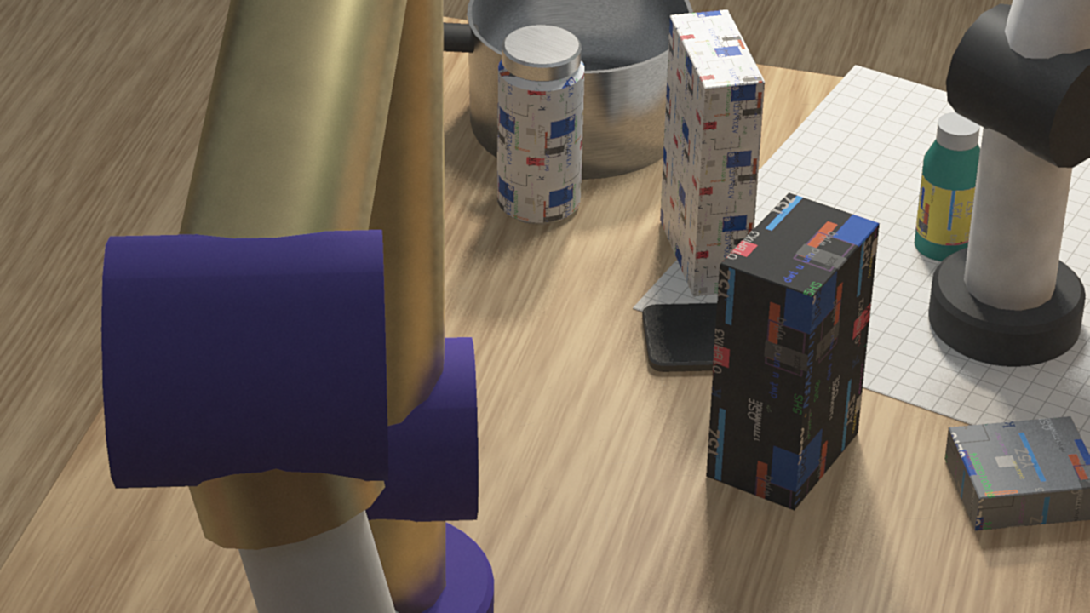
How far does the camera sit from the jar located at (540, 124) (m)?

I'd estimate 2.08 metres.

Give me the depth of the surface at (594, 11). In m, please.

I'd say 2.28 metres.

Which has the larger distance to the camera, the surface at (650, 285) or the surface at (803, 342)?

The surface at (650, 285), by depth.

